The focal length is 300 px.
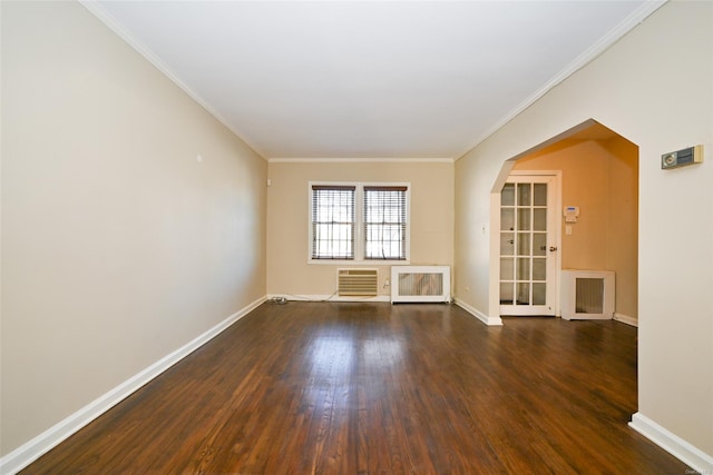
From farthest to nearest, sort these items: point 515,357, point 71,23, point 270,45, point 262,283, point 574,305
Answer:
point 262,283, point 574,305, point 515,357, point 270,45, point 71,23

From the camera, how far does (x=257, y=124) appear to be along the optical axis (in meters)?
3.92

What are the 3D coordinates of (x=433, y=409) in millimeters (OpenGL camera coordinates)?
(546, -1219, -2100)

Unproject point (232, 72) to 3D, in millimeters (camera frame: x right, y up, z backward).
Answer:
(-1127, 1496, -2699)

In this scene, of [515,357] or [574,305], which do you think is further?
[574,305]

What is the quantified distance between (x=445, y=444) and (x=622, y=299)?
4316 mm

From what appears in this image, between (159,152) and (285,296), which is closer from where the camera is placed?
(159,152)

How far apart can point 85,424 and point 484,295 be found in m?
4.39

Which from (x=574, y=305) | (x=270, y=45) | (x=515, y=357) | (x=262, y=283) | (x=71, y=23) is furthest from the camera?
(x=262, y=283)

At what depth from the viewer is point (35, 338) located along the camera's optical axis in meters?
1.60

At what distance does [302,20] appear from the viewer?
204 centimetres

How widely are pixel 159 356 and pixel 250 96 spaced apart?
2.67 metres

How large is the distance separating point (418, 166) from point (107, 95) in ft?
15.4

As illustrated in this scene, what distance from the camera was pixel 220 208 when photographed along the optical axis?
3.76 metres

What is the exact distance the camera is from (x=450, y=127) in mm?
4020

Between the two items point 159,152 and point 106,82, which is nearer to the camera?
point 106,82

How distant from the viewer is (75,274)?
1.82 metres

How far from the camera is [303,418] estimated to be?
199 centimetres

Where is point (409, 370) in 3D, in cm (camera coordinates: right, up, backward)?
(48, -122, -272)

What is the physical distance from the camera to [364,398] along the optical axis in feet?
7.36

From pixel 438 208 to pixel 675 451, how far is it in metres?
4.45

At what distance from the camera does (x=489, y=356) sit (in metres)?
3.08

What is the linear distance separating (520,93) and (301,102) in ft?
7.52
